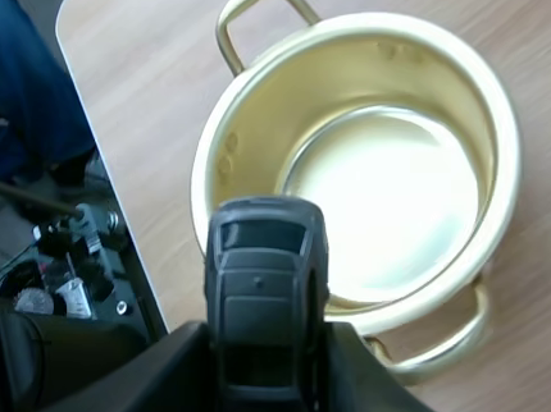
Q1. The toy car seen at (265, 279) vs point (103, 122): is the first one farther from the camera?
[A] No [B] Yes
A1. [A] No

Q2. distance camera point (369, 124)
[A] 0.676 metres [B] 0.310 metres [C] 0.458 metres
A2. [B] 0.310 metres

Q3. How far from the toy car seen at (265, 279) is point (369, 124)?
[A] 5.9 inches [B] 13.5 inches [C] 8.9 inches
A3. [C] 8.9 inches

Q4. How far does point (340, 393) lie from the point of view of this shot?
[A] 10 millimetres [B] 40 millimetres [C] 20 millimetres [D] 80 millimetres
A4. [D] 80 millimetres

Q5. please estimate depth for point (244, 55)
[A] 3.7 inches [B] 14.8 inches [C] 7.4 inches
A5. [B] 14.8 inches

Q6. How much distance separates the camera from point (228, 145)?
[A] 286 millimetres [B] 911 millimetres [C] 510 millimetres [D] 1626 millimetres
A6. [A] 286 millimetres

